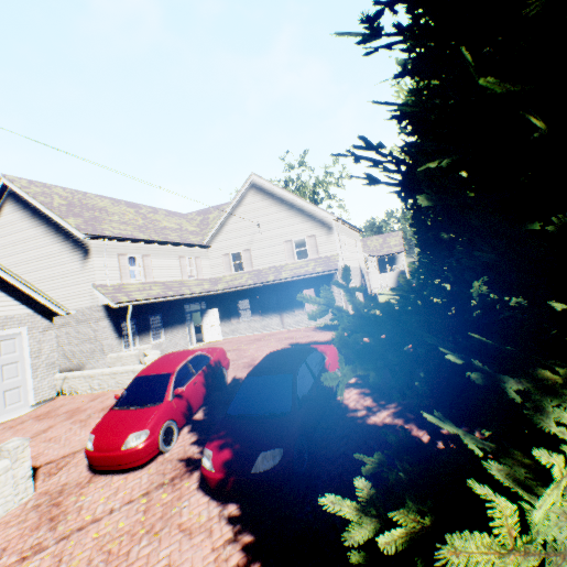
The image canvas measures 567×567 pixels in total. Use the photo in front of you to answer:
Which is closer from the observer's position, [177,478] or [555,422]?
[555,422]

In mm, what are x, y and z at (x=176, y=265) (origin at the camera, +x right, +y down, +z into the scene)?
(-6957, -1243, 23398)

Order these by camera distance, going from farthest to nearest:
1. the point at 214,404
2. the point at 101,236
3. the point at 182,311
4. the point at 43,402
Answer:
the point at 182,311, the point at 101,236, the point at 43,402, the point at 214,404

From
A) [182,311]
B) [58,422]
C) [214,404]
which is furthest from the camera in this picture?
[182,311]

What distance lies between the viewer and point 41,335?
49.1ft

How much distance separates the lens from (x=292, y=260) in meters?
24.5

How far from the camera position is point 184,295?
71.6 ft

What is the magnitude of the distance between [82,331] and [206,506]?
14.2 m

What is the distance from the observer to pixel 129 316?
17.7 meters

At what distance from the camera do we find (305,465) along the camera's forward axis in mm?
7243

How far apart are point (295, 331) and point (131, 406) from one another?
12.8 metres

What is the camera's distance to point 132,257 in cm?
2060

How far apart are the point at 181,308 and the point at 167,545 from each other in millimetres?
17787

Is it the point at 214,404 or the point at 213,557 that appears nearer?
the point at 213,557

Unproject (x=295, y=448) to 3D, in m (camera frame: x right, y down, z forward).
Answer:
(0.25, 3.10, 6.95)

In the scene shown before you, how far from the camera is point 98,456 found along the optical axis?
8.61 m

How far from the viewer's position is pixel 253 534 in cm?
605

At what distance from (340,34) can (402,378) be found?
2.69 meters

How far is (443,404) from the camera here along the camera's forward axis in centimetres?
286

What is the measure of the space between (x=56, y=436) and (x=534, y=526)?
12.8 m

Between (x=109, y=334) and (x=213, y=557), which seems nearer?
(x=213, y=557)

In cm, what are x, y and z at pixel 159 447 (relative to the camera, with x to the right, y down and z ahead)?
(-293, 385, 883)

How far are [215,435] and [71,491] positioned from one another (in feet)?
12.8
